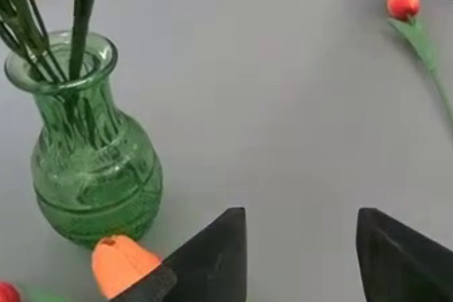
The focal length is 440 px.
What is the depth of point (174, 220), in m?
0.307
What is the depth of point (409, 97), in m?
0.412
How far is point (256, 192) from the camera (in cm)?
32.8
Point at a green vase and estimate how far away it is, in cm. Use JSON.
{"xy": [94, 161], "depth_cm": 22.8}
